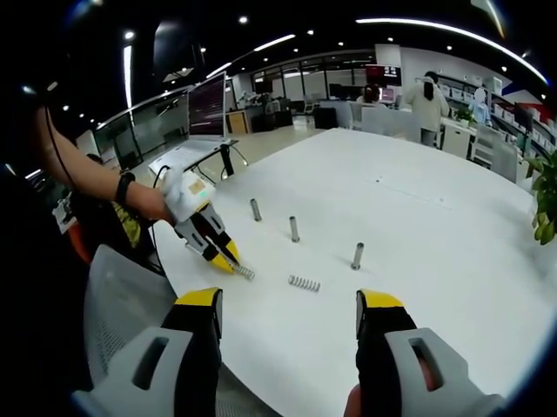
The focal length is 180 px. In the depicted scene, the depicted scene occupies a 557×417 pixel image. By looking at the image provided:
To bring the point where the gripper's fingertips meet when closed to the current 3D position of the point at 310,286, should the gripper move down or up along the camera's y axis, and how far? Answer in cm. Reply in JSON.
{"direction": "down", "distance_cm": 5.8}

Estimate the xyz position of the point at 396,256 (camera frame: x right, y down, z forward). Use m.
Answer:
(0.208, 0.083, 0.295)

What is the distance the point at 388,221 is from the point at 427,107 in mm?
2299

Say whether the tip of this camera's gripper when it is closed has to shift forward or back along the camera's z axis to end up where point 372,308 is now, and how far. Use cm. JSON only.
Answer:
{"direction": "back", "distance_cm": 4.9}

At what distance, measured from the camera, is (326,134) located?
1017 mm

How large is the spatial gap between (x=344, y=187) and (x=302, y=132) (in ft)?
13.71

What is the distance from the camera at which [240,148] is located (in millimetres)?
3787

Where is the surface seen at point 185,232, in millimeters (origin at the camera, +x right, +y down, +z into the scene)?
(-161, 32, 267)

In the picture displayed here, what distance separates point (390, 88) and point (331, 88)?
2.64 meters

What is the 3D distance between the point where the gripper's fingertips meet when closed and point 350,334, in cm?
16.1

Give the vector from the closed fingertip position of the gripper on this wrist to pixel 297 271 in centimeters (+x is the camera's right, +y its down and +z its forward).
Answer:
(1.7, 4.2, 18.7)

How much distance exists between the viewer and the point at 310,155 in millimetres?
754

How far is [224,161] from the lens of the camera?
78.8 centimetres

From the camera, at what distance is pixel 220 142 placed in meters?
0.56

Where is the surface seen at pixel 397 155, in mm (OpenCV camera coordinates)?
(484, -246, 666)

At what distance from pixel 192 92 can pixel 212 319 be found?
2.819ft

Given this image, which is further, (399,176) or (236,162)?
(236,162)

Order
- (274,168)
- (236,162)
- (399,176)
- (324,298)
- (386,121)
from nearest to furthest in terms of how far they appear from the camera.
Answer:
(324,298) → (399,176) → (274,168) → (386,121) → (236,162)

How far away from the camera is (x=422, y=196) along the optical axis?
42.3cm

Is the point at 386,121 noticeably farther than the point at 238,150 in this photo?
No

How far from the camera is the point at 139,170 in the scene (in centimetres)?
396.3

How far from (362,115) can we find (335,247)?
1.13 metres

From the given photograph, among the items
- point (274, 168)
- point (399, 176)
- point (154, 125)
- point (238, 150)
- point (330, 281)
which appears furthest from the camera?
point (154, 125)

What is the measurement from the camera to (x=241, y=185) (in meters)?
0.61

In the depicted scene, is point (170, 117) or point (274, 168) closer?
point (274, 168)

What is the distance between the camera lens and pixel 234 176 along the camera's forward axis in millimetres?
680

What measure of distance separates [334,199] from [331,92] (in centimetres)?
538.7
